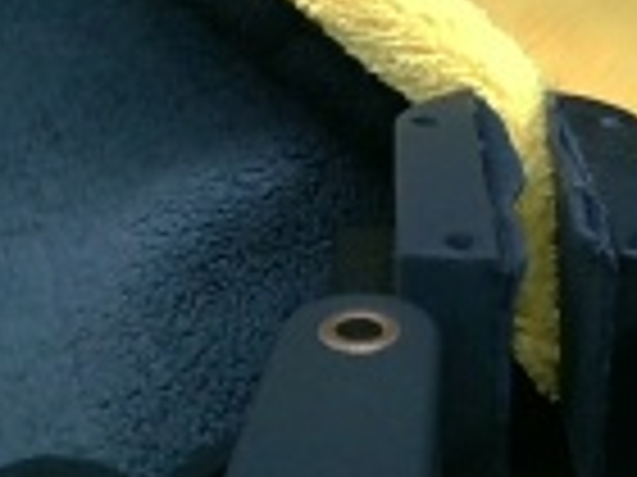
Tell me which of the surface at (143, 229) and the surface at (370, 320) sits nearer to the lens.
The surface at (370, 320).
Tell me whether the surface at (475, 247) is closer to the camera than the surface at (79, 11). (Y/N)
Y.
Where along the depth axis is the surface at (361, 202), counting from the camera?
17.5 centimetres.
